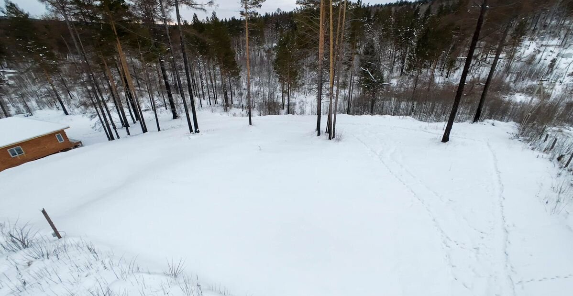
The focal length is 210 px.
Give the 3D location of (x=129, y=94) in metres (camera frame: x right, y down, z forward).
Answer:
(-13.16, -4.48, 18.42)

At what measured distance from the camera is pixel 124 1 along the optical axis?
13.9m

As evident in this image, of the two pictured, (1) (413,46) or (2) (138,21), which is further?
(1) (413,46)

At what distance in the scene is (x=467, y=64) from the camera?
8.88m

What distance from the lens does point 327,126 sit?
13.2 metres

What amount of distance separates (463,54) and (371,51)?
38.1 feet

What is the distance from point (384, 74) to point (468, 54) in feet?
113

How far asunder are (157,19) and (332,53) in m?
9.75

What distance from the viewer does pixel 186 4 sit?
35.9 ft

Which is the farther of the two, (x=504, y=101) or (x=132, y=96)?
(x=504, y=101)

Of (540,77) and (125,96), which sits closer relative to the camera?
(125,96)

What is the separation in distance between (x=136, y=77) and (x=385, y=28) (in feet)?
132

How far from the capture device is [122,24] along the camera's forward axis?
47.2 ft

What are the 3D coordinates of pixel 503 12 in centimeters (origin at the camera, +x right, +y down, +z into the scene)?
(989, -615, 957)

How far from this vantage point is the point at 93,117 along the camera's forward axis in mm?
17661

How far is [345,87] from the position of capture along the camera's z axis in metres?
18.3

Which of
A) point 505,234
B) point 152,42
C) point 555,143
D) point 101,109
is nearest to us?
point 505,234

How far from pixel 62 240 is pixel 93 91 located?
558 inches

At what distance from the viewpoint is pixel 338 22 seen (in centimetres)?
1033

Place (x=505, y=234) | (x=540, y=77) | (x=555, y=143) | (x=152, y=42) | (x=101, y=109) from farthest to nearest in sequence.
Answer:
(x=540, y=77) > (x=101, y=109) > (x=152, y=42) > (x=555, y=143) > (x=505, y=234)

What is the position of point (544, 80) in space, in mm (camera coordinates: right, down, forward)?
(37127, -9703, 30091)

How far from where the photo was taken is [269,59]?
4699cm

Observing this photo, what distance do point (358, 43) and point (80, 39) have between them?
82.3 ft
